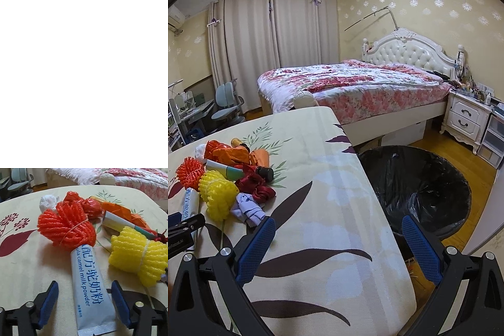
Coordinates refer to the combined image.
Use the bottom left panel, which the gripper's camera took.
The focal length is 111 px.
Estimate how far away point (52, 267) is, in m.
0.137
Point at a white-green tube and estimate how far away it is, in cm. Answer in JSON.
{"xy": [120, 222], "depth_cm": 13.5}
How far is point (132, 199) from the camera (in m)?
0.273
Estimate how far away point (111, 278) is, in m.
0.128
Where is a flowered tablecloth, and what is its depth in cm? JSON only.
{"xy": [13, 265], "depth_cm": 13.8}
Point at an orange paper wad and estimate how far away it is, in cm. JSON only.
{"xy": [120, 211], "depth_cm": 15.0}
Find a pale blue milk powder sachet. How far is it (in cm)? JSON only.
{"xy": [90, 283], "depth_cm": 10.0}
